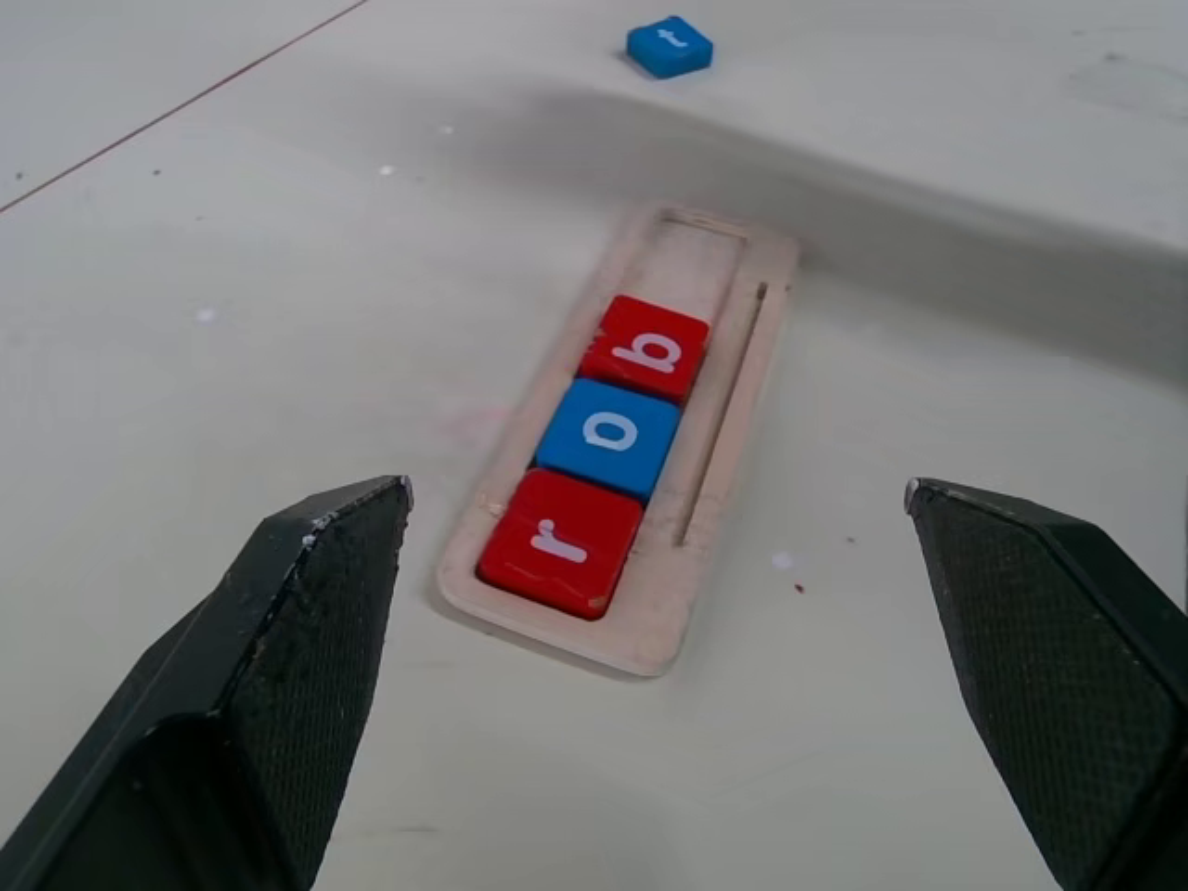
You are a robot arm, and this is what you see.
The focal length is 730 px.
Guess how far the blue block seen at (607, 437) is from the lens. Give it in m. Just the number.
0.192

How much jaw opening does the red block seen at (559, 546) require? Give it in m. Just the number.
0.031

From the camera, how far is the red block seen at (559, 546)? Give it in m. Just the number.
0.173

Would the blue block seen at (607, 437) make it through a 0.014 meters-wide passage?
nope

